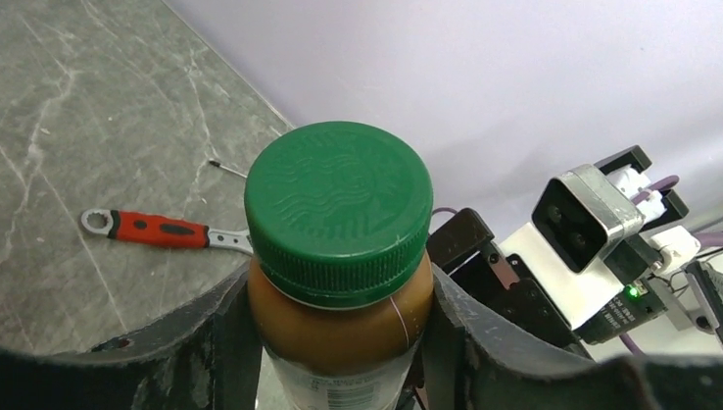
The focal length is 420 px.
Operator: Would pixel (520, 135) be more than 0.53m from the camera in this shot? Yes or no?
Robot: yes
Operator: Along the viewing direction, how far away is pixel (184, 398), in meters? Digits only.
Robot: 0.072
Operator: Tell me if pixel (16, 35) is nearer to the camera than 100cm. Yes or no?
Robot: yes
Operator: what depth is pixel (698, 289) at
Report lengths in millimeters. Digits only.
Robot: 579
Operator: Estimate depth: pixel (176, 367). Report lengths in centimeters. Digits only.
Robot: 6.9
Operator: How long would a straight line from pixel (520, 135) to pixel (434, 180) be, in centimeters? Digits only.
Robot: 17.3
